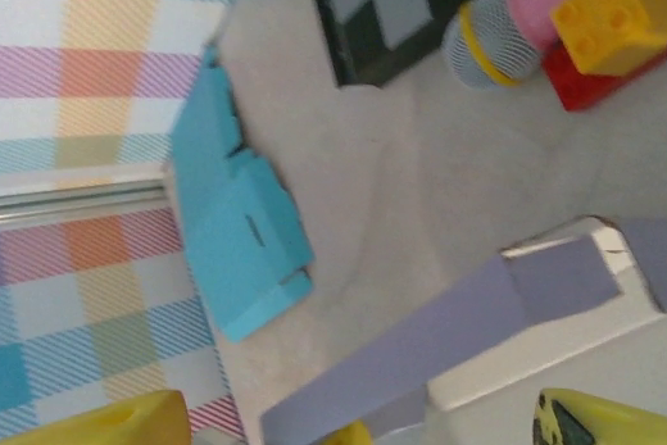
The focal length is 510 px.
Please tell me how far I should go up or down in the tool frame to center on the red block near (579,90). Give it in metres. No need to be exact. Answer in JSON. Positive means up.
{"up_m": 0.02}

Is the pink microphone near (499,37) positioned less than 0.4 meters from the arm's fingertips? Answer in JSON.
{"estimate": true}

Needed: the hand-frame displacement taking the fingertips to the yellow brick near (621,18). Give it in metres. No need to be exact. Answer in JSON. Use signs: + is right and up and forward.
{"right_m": 0.10, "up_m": 0.06, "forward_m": 0.14}

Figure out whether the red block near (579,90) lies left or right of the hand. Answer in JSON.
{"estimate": "right"}

